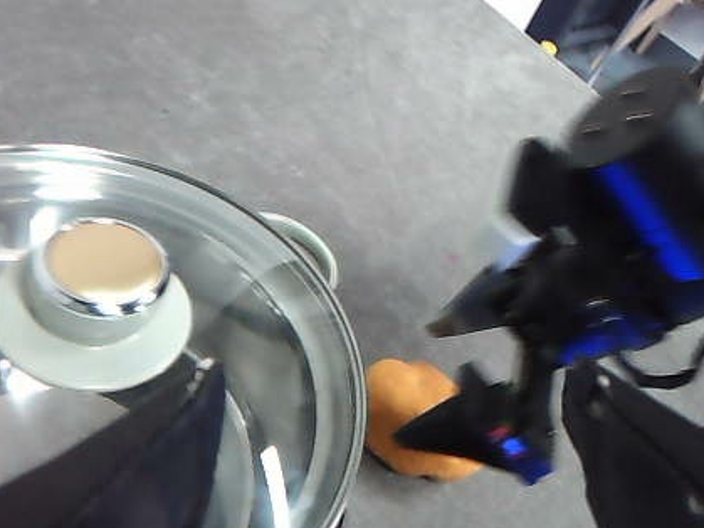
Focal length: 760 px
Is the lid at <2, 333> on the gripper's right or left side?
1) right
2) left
2

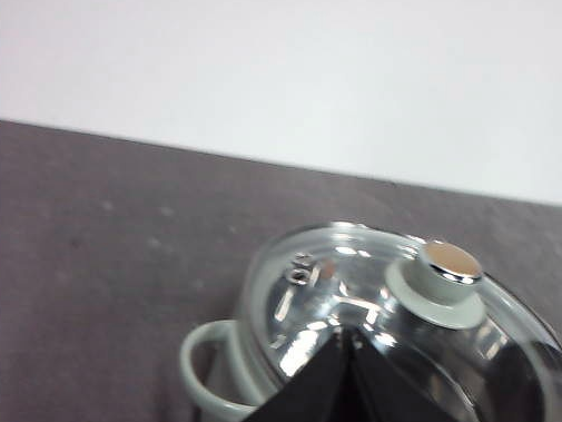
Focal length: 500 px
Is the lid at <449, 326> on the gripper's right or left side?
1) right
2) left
1

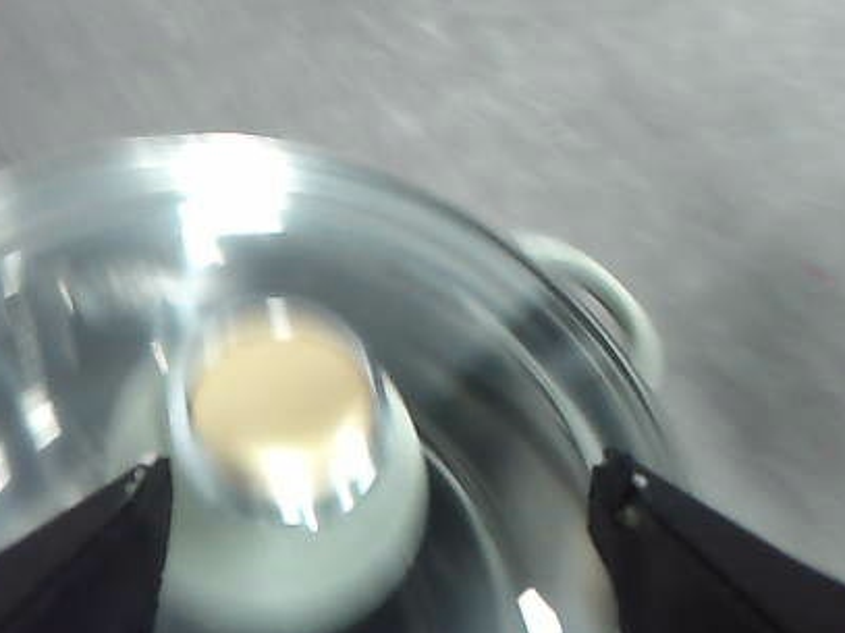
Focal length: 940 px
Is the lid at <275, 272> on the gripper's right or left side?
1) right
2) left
2

